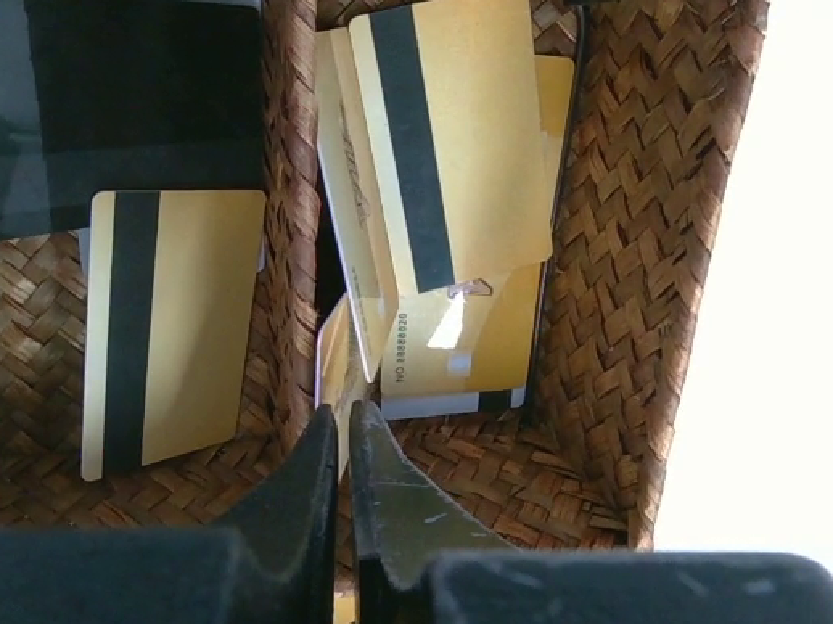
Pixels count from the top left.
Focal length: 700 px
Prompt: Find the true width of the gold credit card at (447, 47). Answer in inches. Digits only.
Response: 2.1

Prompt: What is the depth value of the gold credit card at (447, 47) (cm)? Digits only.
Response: 20.3

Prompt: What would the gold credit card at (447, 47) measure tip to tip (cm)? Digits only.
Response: 8.5

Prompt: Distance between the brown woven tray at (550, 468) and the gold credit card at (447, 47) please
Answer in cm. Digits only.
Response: 13.5

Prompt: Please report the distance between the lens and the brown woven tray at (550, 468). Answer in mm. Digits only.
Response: 226

